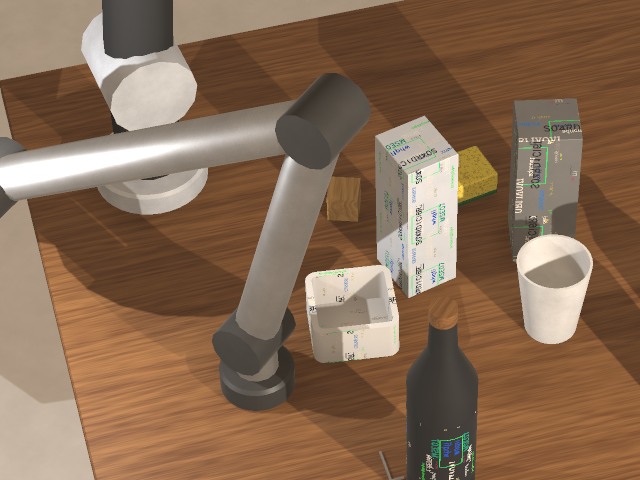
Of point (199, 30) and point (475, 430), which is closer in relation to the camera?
point (475, 430)

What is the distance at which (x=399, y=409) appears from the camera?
2491 mm

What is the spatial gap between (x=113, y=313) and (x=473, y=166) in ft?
1.60

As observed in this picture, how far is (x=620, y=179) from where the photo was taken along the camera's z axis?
8.975ft

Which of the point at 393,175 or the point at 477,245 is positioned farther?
the point at 477,245

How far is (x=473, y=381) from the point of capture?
7.429 ft

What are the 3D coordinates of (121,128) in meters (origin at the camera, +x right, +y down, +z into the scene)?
(-0.244, -0.137, 2.659)

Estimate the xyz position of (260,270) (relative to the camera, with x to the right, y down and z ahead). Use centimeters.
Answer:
(-6.4, 3.3, 232.4)

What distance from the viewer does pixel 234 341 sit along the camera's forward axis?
7.951ft

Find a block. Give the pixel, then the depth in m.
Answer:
(344, 199), 2.673 m

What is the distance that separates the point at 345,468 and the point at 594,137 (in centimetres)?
61.9

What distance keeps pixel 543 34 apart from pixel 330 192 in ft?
1.44

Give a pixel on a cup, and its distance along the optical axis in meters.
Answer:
(553, 286), 2.570 meters

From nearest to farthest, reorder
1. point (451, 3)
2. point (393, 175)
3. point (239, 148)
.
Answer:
point (239, 148) → point (393, 175) → point (451, 3)

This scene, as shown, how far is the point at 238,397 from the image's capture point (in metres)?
2.48

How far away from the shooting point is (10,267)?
353.0cm

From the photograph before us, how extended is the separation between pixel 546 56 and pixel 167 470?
2.731ft

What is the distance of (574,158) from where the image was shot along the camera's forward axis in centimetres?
251.8

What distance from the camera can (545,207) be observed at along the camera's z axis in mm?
2576
